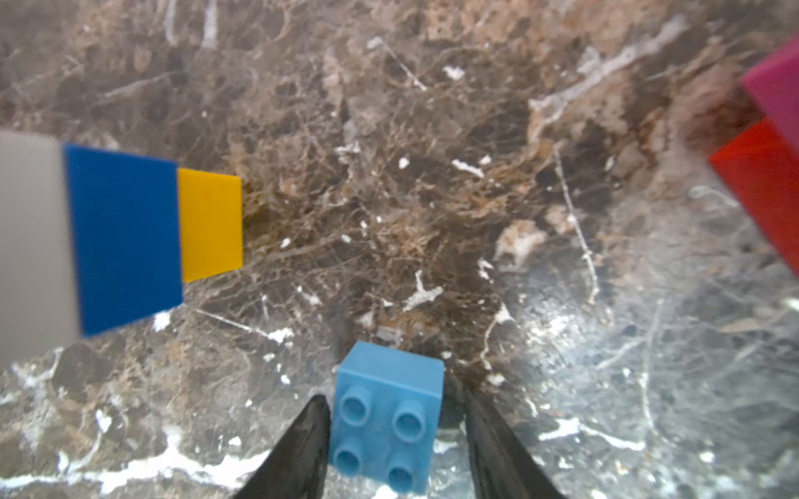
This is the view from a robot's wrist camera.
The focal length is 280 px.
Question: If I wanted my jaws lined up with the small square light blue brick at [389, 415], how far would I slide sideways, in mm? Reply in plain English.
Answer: It's 3 millimetres left.

